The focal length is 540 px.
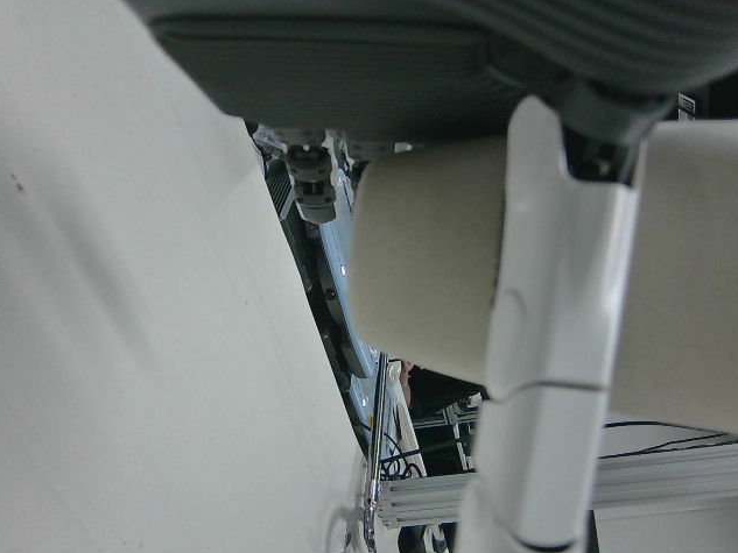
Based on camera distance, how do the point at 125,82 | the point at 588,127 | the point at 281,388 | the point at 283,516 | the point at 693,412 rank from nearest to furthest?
the point at 588,127 < the point at 693,412 < the point at 125,82 < the point at 283,516 < the point at 281,388

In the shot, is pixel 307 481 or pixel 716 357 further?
pixel 307 481

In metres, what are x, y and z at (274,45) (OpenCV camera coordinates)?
(-0.014, -0.033, 0.077)

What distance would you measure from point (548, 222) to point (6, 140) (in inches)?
10.95

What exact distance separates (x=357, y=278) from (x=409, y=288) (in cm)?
1.2

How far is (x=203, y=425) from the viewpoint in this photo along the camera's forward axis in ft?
1.25

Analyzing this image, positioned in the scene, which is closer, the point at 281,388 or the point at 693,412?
the point at 693,412

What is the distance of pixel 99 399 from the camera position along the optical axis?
0.29 m

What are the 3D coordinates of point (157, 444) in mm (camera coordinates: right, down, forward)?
(-129, 102, 329)

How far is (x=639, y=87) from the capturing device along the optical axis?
65mm

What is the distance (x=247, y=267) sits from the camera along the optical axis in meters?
0.50

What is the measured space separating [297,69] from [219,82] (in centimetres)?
1.4

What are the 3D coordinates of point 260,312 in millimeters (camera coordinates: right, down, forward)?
(-102, 34, 507)

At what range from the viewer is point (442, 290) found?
3.94 inches

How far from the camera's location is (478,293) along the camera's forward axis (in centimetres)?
9.6

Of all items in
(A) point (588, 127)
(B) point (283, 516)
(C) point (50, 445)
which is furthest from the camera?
(B) point (283, 516)

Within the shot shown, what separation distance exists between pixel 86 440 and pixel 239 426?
0.16m

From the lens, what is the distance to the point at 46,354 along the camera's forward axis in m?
0.26

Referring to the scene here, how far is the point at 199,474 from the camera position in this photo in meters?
0.36

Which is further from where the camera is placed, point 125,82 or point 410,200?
point 125,82

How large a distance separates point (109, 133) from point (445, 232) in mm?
306

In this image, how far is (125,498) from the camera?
0.29 metres

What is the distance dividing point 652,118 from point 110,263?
31.1cm
